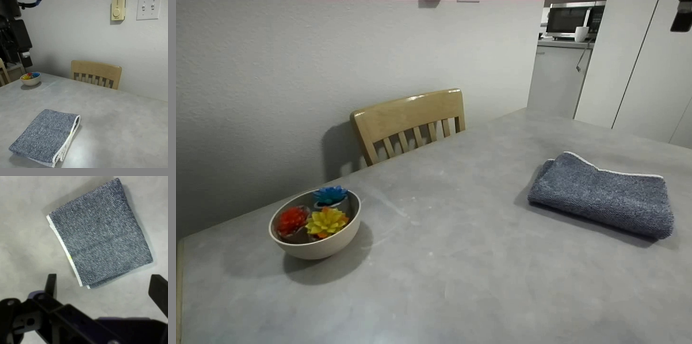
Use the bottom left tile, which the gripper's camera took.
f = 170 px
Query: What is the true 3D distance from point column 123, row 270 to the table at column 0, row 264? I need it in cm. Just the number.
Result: 37.5
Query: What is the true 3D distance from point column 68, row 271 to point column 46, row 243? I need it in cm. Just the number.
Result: 10.9
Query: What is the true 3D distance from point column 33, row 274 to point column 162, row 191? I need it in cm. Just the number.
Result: 43.5
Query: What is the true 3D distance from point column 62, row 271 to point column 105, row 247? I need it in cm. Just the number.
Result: 16.1
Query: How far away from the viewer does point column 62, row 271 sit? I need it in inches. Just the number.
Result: 21.2
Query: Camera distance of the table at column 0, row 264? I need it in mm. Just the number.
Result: 520
